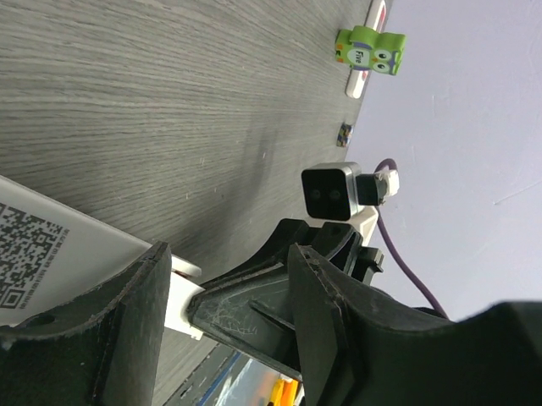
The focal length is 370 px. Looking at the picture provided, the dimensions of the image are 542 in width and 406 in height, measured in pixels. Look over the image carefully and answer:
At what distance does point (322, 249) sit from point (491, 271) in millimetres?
702

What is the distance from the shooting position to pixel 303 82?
0.344 metres

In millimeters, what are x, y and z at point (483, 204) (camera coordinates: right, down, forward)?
(424, 3, 764)

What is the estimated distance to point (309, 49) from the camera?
1.083ft

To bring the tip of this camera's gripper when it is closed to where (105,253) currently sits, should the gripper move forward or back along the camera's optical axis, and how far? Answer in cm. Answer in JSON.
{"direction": "back", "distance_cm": 2.8}

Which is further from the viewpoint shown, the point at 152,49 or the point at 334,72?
the point at 334,72

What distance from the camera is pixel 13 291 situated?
9.1 cm

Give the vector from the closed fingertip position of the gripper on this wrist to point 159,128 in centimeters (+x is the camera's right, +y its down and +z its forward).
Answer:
(-3.6, -5.3, 1.5)

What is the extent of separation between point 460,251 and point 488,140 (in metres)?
0.232

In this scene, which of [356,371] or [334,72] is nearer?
[356,371]

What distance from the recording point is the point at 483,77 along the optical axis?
72.0 centimetres

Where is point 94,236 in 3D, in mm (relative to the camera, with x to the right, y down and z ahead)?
(-57, 11, 113)

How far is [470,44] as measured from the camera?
71.6cm

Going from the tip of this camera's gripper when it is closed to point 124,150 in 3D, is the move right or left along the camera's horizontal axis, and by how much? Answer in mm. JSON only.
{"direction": "left", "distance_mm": 45}

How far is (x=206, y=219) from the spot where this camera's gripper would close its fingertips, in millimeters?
96

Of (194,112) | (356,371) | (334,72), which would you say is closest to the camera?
(356,371)

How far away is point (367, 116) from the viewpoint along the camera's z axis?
798 millimetres

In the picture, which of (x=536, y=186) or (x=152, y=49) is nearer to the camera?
(x=152, y=49)

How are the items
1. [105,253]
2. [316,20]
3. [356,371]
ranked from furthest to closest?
[316,20], [105,253], [356,371]

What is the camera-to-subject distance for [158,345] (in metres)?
0.111

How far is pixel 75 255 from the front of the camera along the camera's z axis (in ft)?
0.354

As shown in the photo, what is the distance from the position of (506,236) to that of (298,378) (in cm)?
71.8

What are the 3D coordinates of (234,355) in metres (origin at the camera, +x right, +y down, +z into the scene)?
(-0.044, 0.178, 0.423)

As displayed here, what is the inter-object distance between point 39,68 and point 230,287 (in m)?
0.133

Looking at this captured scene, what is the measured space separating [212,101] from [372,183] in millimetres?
136

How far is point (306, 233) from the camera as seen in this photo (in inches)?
10.45

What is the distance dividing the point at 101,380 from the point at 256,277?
0.147m
